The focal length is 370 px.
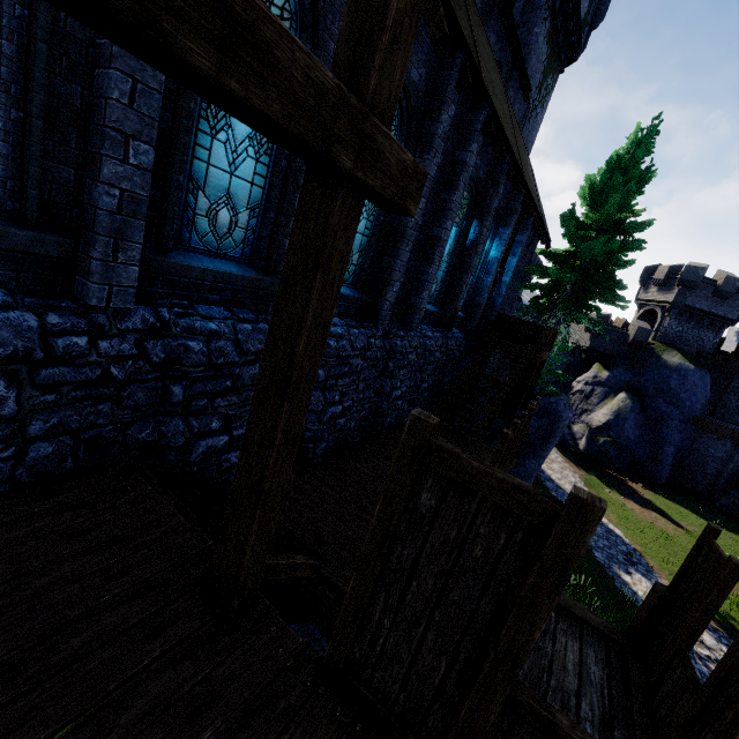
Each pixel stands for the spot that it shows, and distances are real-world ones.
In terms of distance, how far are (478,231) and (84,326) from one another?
457 inches

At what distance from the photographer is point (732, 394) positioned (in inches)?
1321

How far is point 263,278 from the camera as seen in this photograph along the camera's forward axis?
5883mm

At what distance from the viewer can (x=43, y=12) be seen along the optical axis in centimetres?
304

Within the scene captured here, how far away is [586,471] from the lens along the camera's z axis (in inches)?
1049

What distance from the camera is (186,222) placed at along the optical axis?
15.8 ft

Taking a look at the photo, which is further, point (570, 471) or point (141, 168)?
point (570, 471)

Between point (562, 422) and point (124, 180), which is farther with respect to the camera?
point (562, 422)

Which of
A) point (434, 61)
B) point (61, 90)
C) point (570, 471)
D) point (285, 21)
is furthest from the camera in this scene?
point (570, 471)

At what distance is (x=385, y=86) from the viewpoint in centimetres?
209

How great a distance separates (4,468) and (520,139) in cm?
1927

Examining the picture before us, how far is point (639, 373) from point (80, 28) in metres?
38.6

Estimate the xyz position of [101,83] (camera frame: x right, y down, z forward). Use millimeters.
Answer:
(-2493, -2654, 3432)

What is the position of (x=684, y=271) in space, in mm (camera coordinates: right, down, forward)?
(26665, -8268, 31312)

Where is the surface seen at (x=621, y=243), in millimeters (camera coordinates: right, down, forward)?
(11789, -5908, 17266)

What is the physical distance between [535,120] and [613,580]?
24.8 metres

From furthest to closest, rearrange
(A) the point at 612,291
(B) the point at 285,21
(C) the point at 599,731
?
1. (A) the point at 612,291
2. (B) the point at 285,21
3. (C) the point at 599,731

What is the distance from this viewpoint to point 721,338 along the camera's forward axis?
34.5 meters

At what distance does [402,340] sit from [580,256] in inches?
516

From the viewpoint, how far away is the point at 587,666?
5.08m

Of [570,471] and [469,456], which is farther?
[570,471]

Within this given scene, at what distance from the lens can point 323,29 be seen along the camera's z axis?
528cm

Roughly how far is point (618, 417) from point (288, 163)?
33453 mm
